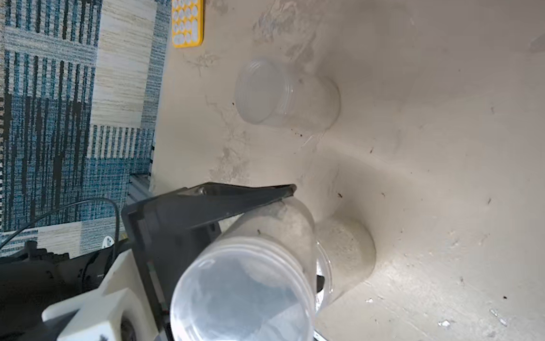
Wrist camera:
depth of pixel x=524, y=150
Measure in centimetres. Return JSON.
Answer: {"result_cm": 29.6}
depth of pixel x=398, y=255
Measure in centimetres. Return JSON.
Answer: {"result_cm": 36.8}
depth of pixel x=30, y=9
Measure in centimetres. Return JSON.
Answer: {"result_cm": 52.5}
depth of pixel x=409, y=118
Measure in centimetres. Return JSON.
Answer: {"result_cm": 35.6}
